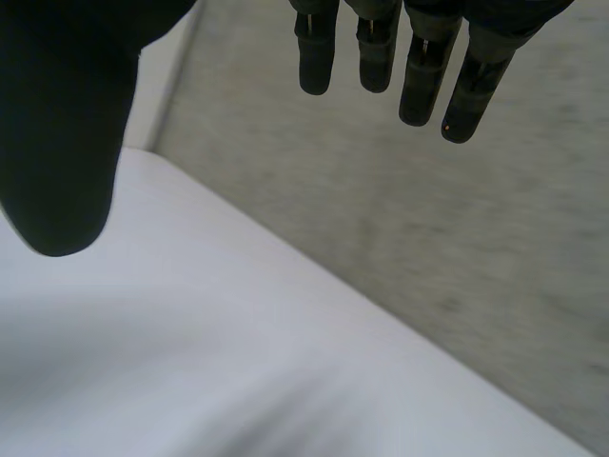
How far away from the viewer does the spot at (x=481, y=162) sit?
Maybe 572 millimetres.
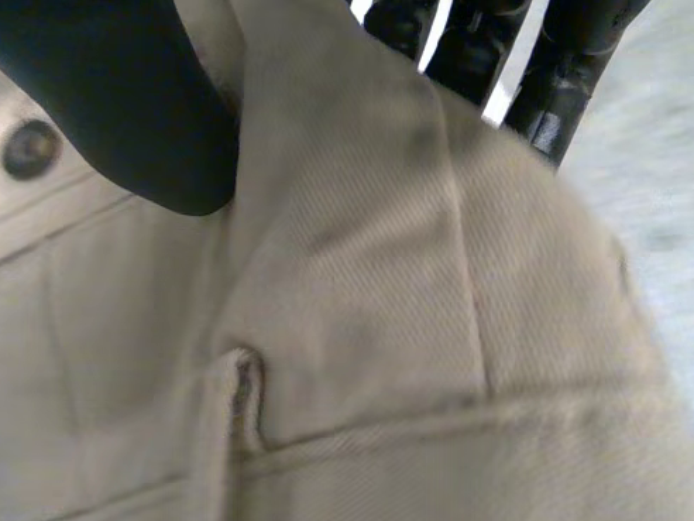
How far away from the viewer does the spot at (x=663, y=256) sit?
Maybe 599 millimetres.
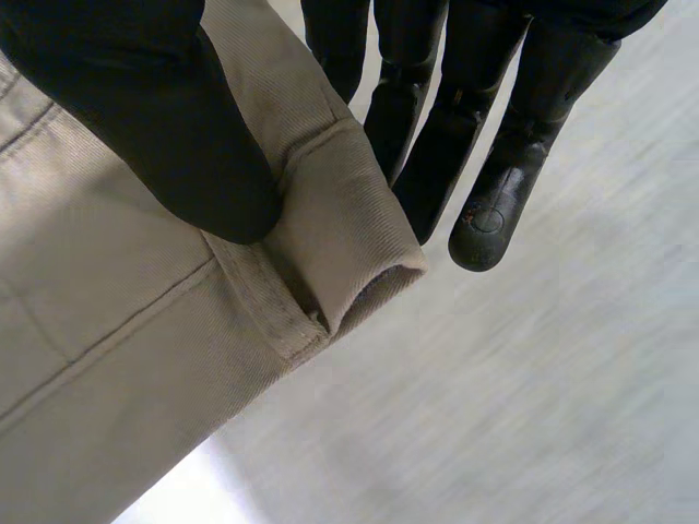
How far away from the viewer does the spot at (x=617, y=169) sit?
Maybe 503 millimetres.
